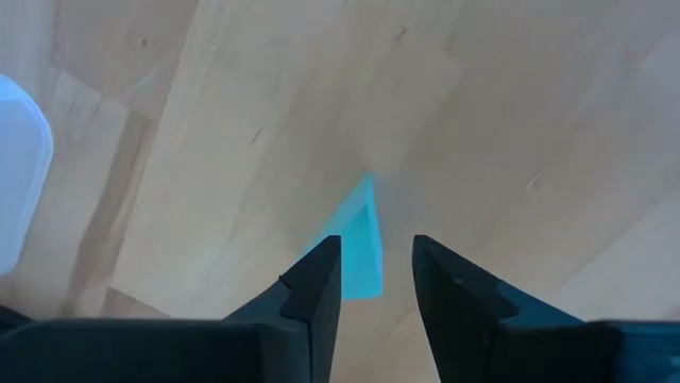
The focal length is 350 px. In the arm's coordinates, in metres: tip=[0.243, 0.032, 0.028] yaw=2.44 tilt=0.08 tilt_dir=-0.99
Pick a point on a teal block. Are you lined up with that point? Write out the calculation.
Teal block: pixel (359, 240)
Spot straight below the gripper: (374, 205)
Error right in the picture ≈ -0.007 m
Error up in the picture ≈ -0.018 m
Picture right, in the arm's axes = (cos(yaw), sin(yaw)) = (cos(2.44), sin(2.44)) = (-0.764, 0.645)
Picture up, in the arm's axes = (-sin(yaw), cos(yaw)) = (-0.645, -0.764)
Move = error right × picture right + error up × picture up = -0.007 × (-0.764, 0.645) + (-0.018) × (-0.645, -0.764) = (0.017, 0.009) m
Target = tip + move = (0.243, 0.032) + (0.017, 0.009) = (0.260, 0.041) m
Length of the move = √(0.017² + 0.009²) = 0.019 m
Lined up (within 0.02 m)? 0.019 < 0.02, so yes
